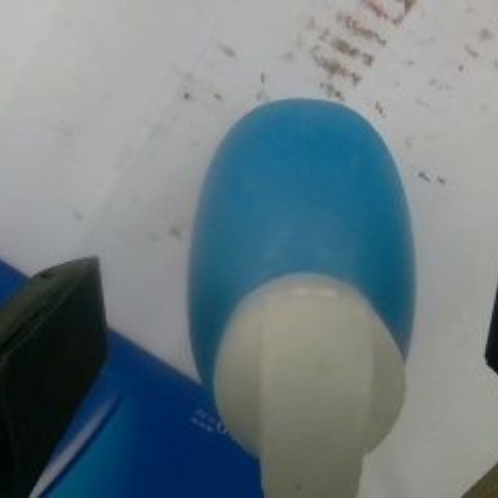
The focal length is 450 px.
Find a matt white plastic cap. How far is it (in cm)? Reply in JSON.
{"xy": [310, 362], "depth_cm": 7.0}
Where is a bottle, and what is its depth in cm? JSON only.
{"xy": [301, 291], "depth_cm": 7.8}
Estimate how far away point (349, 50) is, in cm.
23.8
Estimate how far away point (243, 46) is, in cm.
23.9
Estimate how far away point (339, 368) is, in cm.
7.0
